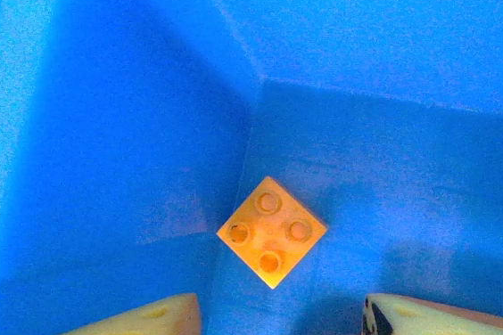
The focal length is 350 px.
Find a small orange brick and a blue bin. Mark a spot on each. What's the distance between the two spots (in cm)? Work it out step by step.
Small orange brick: pixel (272, 232), depth ~ 13.6 cm
Blue bin: pixel (397, 93), depth ~ 14.0 cm
Offset across the image ~ 7.4 cm
Depth offset = 14.0 - 13.6 = 0.4 cm
Total distance = sqrt(offset across the image**2 + depth offset**2) = sqrt(7.4**2 + 0.4**2) = 7.4 cm
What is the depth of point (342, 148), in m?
0.150
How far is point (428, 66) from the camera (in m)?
0.115
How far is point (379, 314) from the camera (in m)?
0.079
